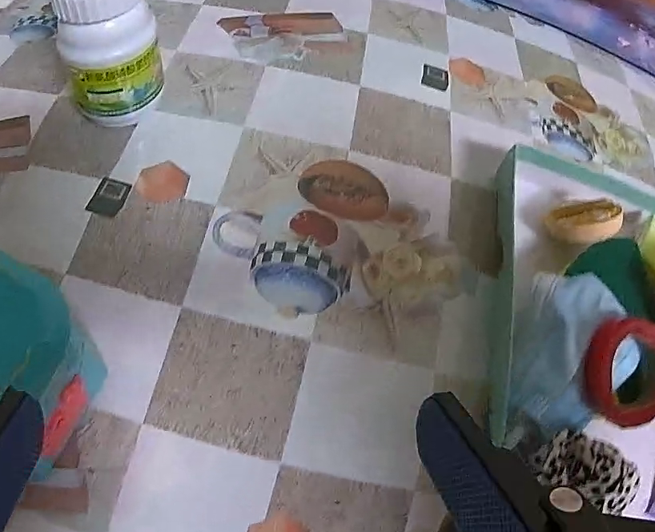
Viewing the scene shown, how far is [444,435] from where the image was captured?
105mm

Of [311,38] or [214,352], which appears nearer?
[214,352]

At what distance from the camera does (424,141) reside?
31.5cm

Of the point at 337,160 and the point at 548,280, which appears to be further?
the point at 337,160

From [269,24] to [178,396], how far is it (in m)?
0.281

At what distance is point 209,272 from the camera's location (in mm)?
250

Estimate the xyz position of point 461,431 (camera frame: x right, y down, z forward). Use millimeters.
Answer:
(30, 35, 99)

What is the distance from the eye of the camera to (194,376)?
8.87 inches

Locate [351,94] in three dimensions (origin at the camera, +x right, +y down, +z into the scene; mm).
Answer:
(19, -116, 323)

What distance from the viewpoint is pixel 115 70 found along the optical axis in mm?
236

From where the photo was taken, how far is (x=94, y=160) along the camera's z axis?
10.57 inches

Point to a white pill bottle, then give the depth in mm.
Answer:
(110, 49), 224 mm

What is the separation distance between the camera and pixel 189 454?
20.8cm

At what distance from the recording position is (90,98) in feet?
0.825

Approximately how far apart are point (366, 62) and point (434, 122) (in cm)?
7.0

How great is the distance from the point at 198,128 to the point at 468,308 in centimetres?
19.3

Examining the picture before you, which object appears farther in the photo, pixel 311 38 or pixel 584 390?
pixel 311 38

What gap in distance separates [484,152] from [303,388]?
20.1 centimetres
